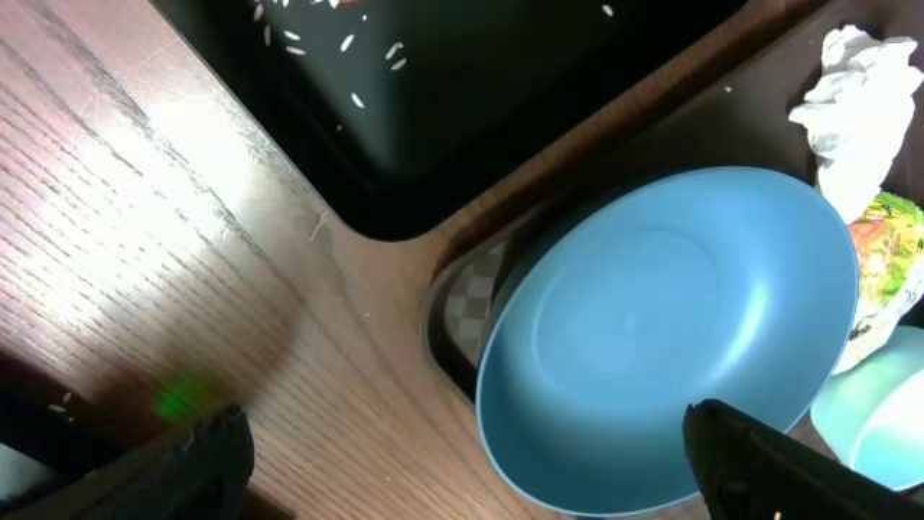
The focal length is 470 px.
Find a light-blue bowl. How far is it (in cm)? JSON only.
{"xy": [682, 305], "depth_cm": 27.0}
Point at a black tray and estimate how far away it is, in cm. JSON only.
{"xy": [517, 65], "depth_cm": 20.0}
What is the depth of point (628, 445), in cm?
28.8
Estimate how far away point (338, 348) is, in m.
0.24
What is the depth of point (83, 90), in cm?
17.4
